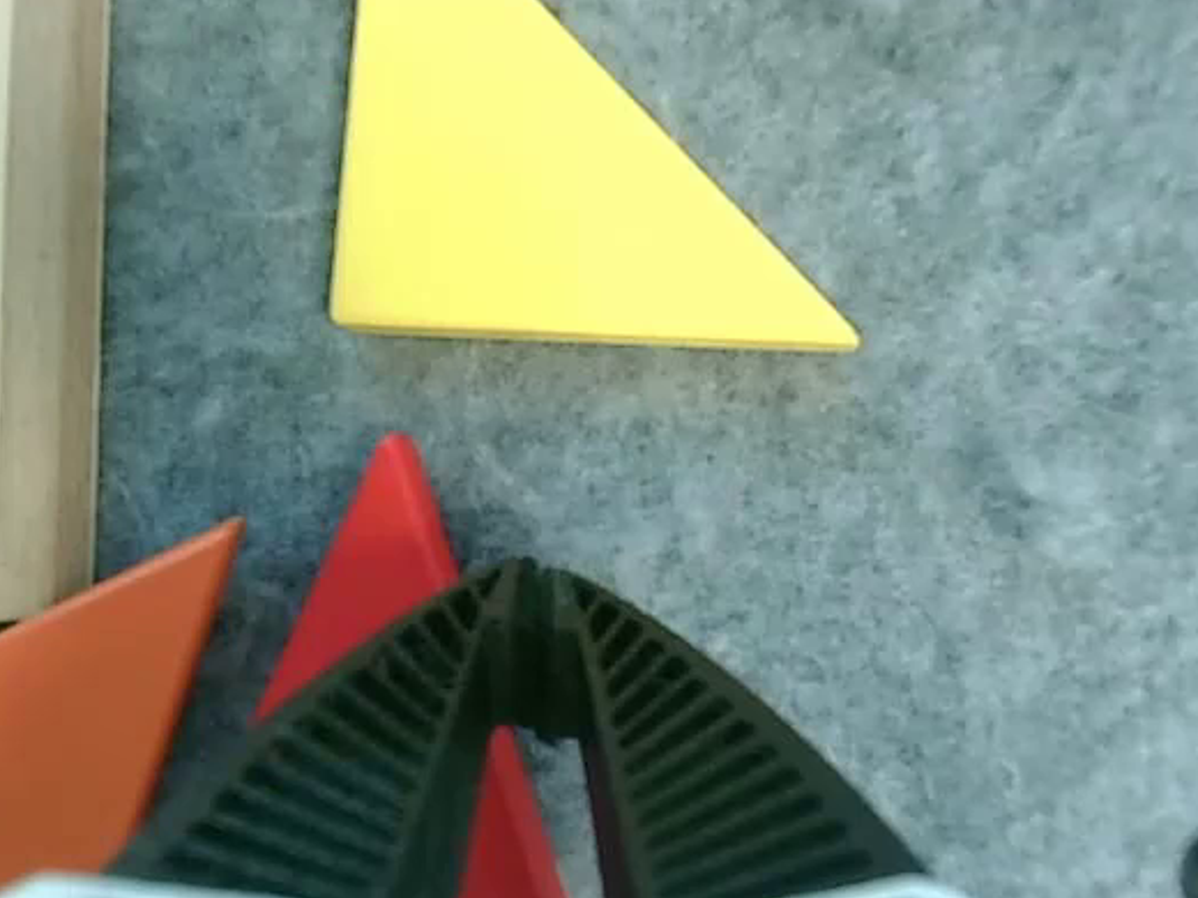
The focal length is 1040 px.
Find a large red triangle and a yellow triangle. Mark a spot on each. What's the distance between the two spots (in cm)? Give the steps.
Large red triangle: pixel (390, 560), depth: about 12.9 cm
Yellow triangle: pixel (514, 203), depth: about 13.7 cm
Gap across the image: about 4.8 cm
Depth gap = 13.7 - 12.9 = 0.8 cm
Total distance = sqrt(gap across the image^2 + depth gap^2) = sqrt(4.8^2 + 0.8^2) = 4.9 cm
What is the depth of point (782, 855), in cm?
8.3
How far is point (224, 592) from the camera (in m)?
0.142
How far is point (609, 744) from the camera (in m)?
0.094
